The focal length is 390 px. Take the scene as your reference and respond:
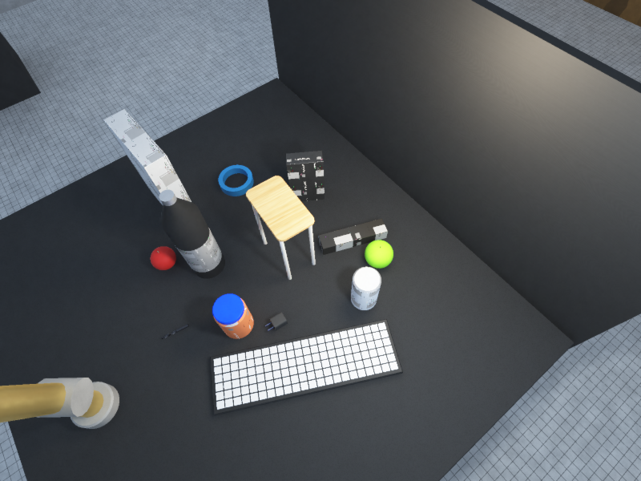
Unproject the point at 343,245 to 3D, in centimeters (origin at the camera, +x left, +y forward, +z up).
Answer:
(-6.2, 104.8, -1.4)

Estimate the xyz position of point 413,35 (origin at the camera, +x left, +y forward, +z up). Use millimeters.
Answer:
(-195, 821, 432)

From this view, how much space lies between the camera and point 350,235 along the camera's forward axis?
1.049m

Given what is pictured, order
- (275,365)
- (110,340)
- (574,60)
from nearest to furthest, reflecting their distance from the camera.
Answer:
(574,60), (275,365), (110,340)

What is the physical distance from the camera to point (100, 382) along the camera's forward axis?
0.879 meters

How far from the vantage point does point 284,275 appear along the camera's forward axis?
3.395 ft

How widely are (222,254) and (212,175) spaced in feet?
1.000

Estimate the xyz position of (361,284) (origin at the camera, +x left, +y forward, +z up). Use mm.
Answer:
(-94, 884, -99)

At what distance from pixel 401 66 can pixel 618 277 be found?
62.7 centimetres

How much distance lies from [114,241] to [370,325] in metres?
0.752

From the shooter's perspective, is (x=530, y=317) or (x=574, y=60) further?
(x=530, y=317)

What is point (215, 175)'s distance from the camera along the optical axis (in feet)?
3.982

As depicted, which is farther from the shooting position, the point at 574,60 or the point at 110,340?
the point at 110,340

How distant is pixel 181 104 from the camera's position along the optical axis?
241.7 cm

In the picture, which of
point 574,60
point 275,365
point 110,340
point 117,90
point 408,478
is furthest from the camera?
point 117,90

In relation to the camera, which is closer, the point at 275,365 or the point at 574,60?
the point at 574,60

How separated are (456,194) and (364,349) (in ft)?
1.486

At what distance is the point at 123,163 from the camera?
125.0cm

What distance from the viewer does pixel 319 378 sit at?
0.887 meters

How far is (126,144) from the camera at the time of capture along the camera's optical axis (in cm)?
89.0

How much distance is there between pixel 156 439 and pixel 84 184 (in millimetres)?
802

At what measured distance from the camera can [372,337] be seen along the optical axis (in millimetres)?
927

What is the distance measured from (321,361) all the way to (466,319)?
37.3cm
